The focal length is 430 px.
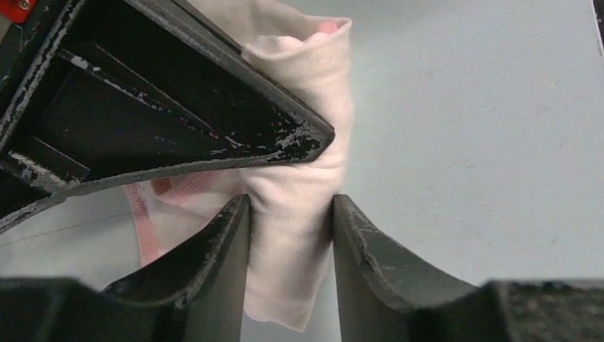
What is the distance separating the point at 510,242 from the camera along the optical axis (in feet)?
0.461

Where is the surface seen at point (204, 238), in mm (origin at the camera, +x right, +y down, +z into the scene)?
(-24, 16, 104)

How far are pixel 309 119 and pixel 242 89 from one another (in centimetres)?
2.2

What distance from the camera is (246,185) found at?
0.143m

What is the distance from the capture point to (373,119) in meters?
0.156

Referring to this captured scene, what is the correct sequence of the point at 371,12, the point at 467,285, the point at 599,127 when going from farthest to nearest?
the point at 371,12 > the point at 599,127 > the point at 467,285

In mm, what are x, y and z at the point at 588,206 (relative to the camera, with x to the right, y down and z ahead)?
(89, 11, 133)

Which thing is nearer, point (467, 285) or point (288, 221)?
point (467, 285)

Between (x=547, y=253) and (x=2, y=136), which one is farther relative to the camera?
(x=547, y=253)

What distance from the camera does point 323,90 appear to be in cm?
13.3

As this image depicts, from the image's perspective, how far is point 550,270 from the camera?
137 millimetres

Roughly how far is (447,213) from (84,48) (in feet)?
0.398

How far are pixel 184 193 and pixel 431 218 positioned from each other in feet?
0.318

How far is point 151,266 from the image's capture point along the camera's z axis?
0.088m

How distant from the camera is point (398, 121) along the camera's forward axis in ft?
0.500

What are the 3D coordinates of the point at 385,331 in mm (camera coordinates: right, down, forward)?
(14, 26, 71)

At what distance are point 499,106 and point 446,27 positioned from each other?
3.3 cm

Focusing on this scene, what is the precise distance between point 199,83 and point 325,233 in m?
0.066

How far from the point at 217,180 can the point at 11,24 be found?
0.291ft

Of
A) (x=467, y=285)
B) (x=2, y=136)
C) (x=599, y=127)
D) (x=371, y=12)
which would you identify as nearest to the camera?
(x=467, y=285)

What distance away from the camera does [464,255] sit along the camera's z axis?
145 mm

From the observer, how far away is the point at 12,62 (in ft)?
0.313

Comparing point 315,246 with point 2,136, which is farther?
point 315,246
